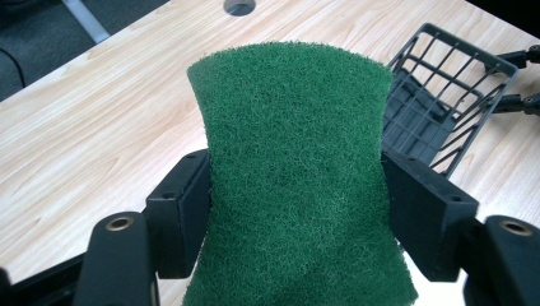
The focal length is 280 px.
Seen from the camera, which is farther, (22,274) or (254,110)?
(22,274)

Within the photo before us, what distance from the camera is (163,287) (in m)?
0.266

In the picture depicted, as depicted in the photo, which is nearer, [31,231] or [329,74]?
[329,74]

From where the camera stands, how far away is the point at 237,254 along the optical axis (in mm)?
78

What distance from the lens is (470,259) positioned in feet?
0.211

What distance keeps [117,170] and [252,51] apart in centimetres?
29.4

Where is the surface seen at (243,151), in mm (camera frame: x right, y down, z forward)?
(-7, 0, 79)

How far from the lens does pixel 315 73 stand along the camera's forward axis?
0.079 m

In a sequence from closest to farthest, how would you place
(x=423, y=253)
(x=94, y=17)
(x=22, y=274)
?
(x=423, y=253) < (x=22, y=274) < (x=94, y=17)

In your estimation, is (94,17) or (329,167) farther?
(94,17)

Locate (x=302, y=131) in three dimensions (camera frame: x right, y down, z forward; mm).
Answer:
(10, -6, 78)

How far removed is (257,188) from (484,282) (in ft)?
0.186

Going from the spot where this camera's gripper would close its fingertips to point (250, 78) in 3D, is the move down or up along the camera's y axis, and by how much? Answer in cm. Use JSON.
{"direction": "up", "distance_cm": 2.8}

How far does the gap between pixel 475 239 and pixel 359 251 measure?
0.028 m

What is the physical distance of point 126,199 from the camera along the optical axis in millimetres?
301

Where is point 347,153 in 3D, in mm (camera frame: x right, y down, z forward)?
(23, 0, 79)

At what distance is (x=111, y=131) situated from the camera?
1.101ft

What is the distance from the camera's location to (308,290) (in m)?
0.076

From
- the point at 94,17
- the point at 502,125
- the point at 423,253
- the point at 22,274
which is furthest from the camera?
the point at 94,17

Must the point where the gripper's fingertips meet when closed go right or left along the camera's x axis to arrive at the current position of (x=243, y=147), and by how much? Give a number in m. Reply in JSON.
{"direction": "left", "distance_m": 0.018}

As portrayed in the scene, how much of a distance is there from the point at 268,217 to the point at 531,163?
0.383m

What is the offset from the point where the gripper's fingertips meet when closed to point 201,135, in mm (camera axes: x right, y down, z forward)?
(-91, -27, 220)

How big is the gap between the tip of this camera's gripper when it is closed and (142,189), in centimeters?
24.8

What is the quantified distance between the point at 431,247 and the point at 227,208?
0.182 ft

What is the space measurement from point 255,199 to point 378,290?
1.70 inches

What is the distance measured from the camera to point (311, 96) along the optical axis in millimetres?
78

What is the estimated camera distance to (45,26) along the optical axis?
1238 millimetres
